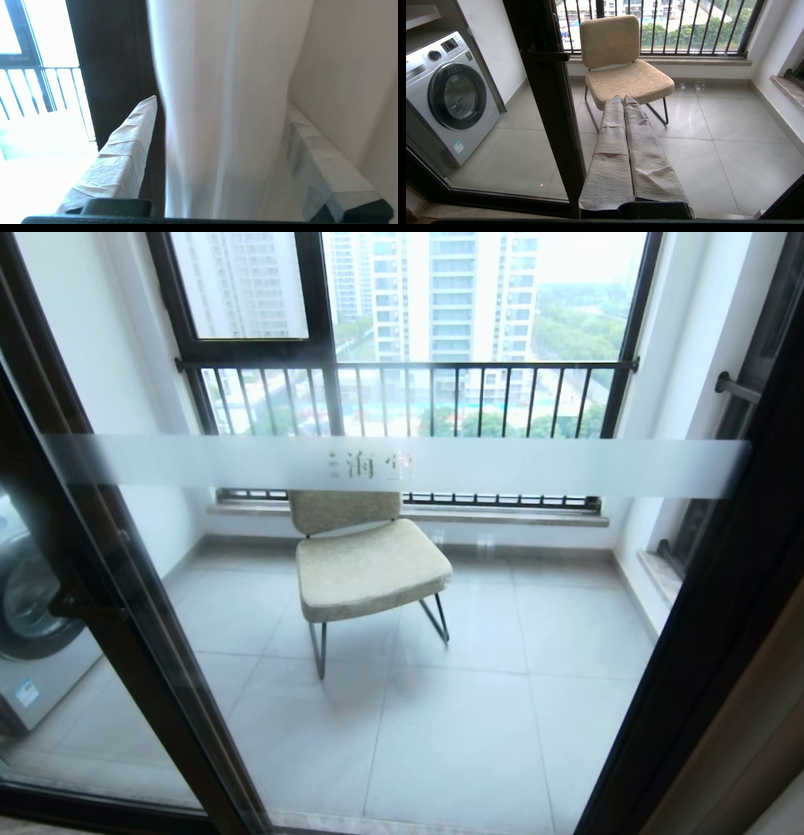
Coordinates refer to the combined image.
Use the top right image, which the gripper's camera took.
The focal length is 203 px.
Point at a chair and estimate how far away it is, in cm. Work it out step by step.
Position in the image: (623, 68)
Endpoints: (585, 77), (656, 68)
Span in the image = sqrt((656 - 585)**2 + (77 - 68)**2) = 72 px
Physical span ~ 58.7 cm
Depth = focal length * physical span / span in the image = 203 * 58.7 / 72 = 165.5 cm
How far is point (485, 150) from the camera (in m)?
1.554
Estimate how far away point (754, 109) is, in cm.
174.0
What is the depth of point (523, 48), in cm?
47.4
